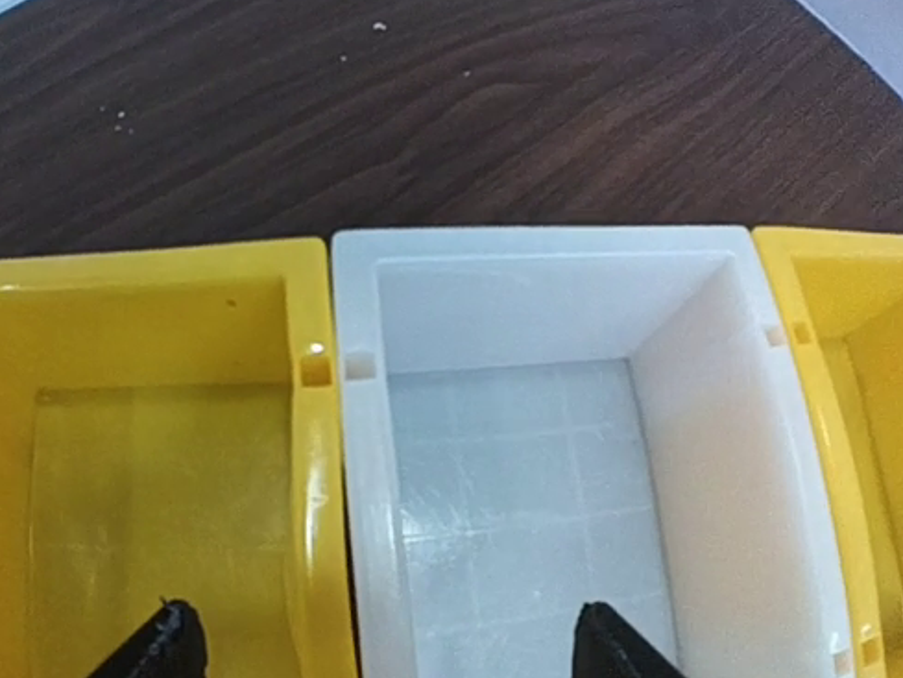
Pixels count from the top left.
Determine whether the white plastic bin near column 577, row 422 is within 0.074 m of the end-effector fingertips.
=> no
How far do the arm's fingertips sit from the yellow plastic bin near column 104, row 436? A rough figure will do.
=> 0.14 m
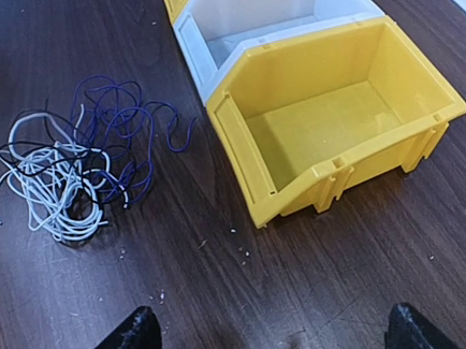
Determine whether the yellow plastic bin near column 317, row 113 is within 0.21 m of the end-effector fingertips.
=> no
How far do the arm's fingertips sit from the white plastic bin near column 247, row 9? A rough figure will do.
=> 0.35 m
